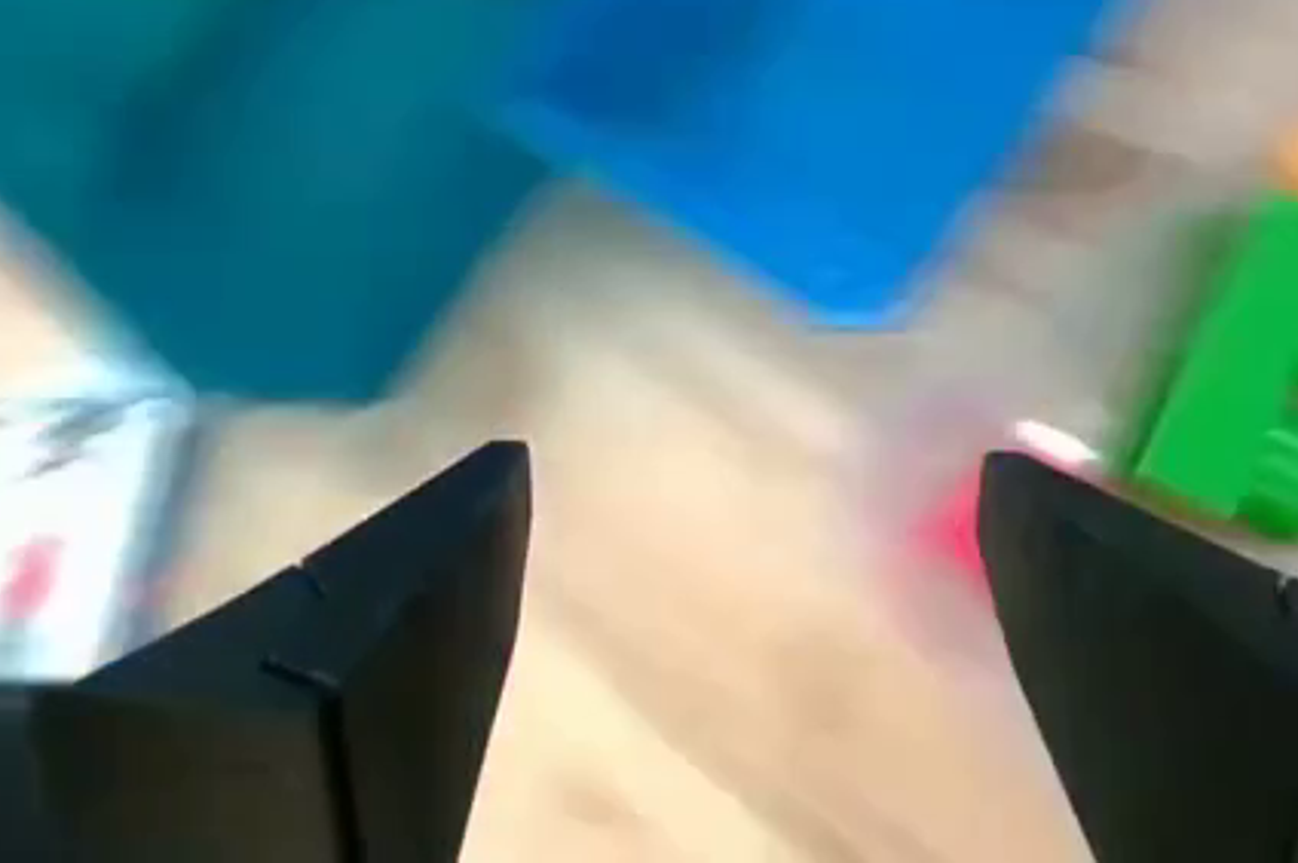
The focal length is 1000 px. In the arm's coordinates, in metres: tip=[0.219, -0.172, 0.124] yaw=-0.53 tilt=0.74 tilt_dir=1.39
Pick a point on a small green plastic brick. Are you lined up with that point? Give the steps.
Small green plastic brick: at (1259, 368)
Going straight down, the gripper lands at: (882, 576)
Gap right in the image ≈ 0.076 m
Gap up in the image ≈ 0.034 m
Image right, in the arm's axes = (cos(yaw), sin(yaw)) = (cos(-0.53), sin(-0.53)) = (0.863, -0.506)
Image up, in the arm's axes = (-sin(yaw), cos(yaw)) = (0.506, 0.863)
Move = gap right × image right + gap up × image up = 0.076 × (0.863, -0.506) + 0.034 × (0.506, 0.863) = (0.083, -0.009) m
New position = tip + move = (0.219, -0.172) + (0.083, -0.009) = (0.302, -0.181) m
Length of the move = √(0.083² + (-0.009)²) = 0.083 m
Lined up (within 0.02 m)? 0.083 ≥ 0.02, so no
